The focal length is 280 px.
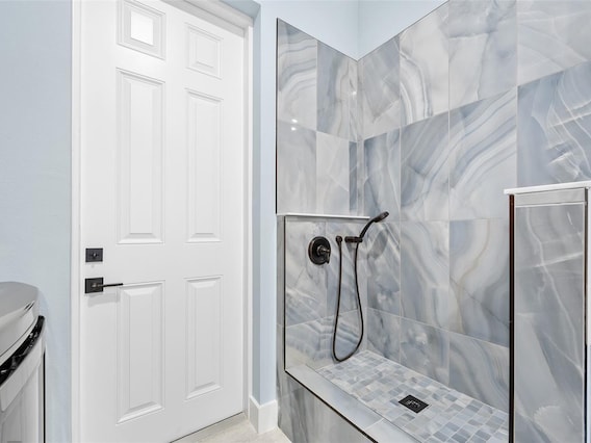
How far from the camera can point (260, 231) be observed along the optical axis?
1.57 m

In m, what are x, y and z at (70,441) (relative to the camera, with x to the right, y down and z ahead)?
(-0.91, 0.89, 1.16)

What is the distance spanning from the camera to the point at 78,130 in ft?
3.92

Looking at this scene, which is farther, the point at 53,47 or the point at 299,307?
the point at 299,307

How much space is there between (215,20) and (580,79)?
1738 millimetres

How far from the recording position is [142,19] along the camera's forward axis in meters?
1.37

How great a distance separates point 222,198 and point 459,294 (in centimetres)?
138

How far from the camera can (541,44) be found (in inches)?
48.2

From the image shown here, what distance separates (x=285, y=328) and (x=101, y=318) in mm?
876

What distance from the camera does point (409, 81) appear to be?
1717mm

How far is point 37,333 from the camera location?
2.78 ft

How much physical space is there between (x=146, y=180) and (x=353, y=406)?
1.43 meters

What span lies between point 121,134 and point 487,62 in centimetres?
179

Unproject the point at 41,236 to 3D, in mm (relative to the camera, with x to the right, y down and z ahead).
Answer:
(-968, 58, 1094)

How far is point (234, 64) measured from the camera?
1645mm

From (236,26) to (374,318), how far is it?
6.58 feet

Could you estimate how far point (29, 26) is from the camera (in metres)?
1.07

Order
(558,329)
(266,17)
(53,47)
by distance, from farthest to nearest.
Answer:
1. (266,17)
2. (53,47)
3. (558,329)

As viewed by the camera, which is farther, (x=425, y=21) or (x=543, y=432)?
(x=425, y=21)

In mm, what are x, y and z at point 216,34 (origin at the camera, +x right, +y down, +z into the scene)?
(-435, -1038, 1586)

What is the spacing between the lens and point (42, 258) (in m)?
1.09

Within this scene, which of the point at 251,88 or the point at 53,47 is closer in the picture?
the point at 53,47

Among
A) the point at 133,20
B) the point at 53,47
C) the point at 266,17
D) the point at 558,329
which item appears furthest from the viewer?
the point at 266,17
